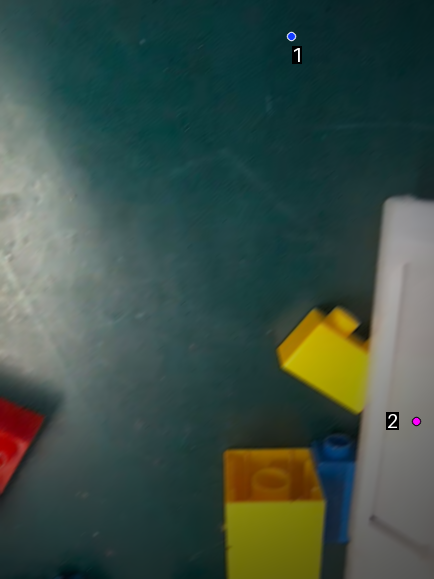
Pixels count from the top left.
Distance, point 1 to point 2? 11.1 cm.
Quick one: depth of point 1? 15.4 cm.
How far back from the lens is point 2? 14.4 cm.
